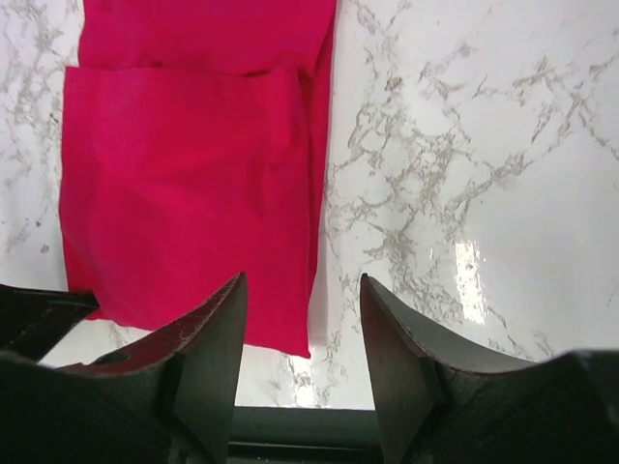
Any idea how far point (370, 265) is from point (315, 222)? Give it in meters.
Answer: About 0.049 meters, straight-line.
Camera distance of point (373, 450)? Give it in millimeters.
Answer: Roughly 267 millimeters.
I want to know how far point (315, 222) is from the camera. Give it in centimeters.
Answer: Around 27.0 centimeters.
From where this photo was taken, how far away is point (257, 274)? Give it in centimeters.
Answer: Looks like 26.5 centimeters.
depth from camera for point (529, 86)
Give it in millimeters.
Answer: Maybe 240 millimeters.
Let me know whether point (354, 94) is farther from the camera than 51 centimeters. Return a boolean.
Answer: false
